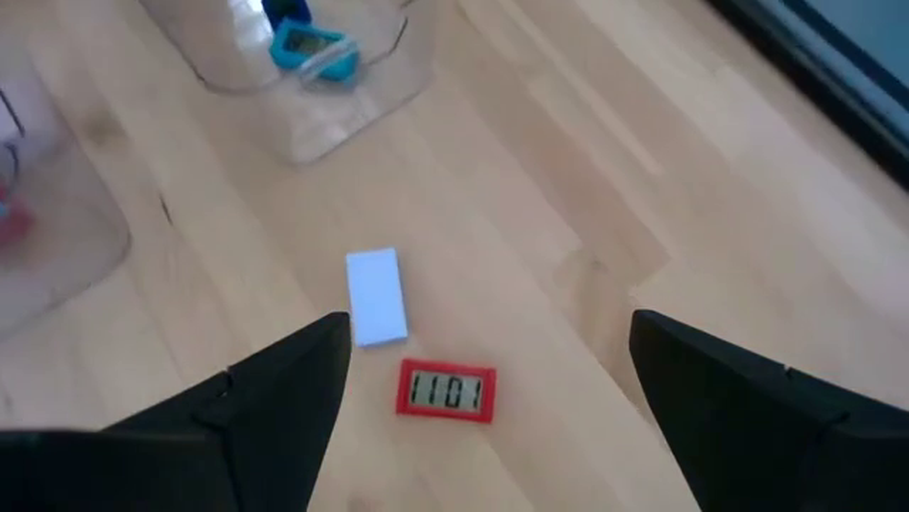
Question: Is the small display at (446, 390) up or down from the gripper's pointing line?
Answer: Down

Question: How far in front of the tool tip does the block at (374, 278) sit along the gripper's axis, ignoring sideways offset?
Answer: 192 mm

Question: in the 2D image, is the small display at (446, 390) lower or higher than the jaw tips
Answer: Lower

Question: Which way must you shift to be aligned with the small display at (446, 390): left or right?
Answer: Left

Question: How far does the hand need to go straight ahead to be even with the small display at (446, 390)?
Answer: 153 mm

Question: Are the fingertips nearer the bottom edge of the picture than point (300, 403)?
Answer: No

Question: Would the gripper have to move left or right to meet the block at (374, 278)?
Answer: Left

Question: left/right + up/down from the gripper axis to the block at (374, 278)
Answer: Left: 64 mm; down: 70 mm

